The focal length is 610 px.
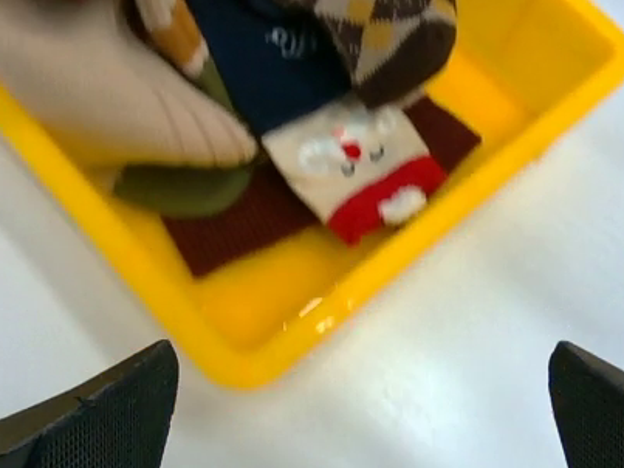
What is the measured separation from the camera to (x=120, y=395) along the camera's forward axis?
0.386 ft

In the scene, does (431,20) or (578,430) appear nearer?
(578,430)

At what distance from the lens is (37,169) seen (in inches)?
8.88

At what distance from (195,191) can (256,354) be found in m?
0.095

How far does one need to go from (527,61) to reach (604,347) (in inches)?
6.06

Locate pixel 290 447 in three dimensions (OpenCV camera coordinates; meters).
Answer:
(-0.009, 0.088, 0.248)

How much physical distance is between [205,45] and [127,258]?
95mm

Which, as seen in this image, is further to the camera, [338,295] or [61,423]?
[338,295]

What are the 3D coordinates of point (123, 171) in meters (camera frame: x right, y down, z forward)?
(-0.080, -0.026, 0.273)

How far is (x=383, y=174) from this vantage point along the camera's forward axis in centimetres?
28.0

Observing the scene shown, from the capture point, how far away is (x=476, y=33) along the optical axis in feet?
1.100

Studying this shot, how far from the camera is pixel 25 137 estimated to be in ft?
0.753

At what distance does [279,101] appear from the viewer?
278 mm

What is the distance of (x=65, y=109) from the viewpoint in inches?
8.63

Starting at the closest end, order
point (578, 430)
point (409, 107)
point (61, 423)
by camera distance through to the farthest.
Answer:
point (61, 423) < point (578, 430) < point (409, 107)

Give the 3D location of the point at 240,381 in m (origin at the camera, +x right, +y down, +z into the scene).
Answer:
(-0.023, 0.049, 0.201)

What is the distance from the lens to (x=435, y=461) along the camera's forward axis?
0.250m

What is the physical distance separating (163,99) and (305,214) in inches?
3.19

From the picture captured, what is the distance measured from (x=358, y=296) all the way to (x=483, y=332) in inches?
3.55

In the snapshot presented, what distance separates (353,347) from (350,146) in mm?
92

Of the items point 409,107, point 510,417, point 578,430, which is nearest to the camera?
point 578,430

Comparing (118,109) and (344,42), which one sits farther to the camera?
(344,42)

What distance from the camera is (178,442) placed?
0.806 ft
